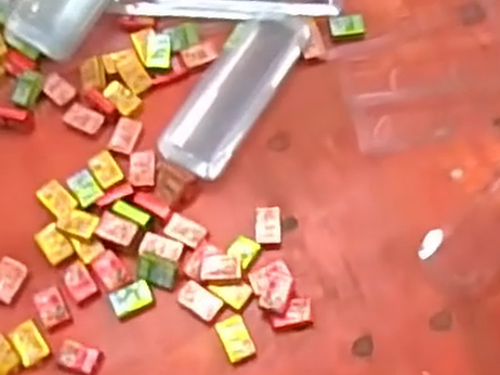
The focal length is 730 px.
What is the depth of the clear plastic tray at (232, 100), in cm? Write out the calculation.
Edge pixels: (285, 17), (180, 169)
Real size ≈ 13.0 cm
Size in pixels = √((285 − 180)² + (169 − 17)²) = 185 px
Distance from the camera = focal length × real size ÷ size in pixels = 730 × 13.0 ÷ 185 = 51.3 cm
